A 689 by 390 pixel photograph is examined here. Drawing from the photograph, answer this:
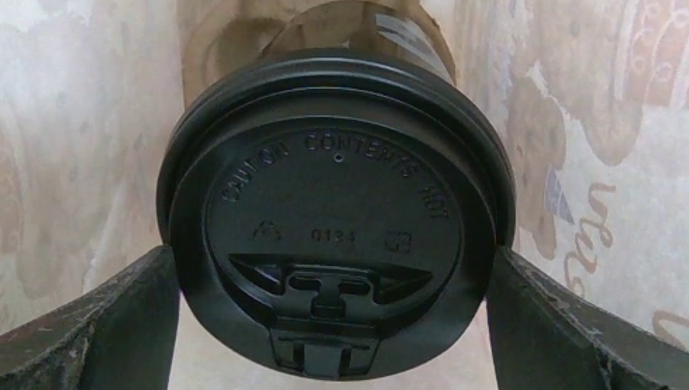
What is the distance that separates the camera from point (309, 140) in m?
0.129

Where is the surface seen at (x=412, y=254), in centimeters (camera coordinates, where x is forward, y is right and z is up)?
(13.9, 1.5, -1.3)

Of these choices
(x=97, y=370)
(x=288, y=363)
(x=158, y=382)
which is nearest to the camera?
(x=97, y=370)

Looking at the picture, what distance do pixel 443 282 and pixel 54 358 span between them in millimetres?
86

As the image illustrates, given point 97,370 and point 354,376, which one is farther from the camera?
point 354,376

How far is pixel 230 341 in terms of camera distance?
0.148 metres

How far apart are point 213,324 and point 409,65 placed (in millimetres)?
76

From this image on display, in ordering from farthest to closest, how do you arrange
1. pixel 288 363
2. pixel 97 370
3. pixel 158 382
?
pixel 288 363 > pixel 158 382 > pixel 97 370

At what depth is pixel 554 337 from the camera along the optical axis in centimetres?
10.1

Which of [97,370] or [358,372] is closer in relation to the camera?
[97,370]

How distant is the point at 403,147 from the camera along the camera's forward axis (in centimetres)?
12.8

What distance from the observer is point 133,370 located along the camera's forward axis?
4.31 inches

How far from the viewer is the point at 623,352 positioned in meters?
0.084

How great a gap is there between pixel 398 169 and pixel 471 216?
0.020 meters

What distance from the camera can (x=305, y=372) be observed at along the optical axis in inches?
5.87

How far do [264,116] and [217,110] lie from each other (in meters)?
0.012

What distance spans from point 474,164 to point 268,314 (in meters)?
0.060

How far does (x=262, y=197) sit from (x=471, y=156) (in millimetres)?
47

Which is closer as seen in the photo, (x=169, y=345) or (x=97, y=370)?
(x=97, y=370)

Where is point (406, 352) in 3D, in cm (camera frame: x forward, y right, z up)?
(14.8, 1.5, -3.8)

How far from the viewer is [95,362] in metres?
0.093

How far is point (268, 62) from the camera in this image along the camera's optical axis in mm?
132

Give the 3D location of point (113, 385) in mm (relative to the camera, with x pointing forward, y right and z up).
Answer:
(101, -38, -31)
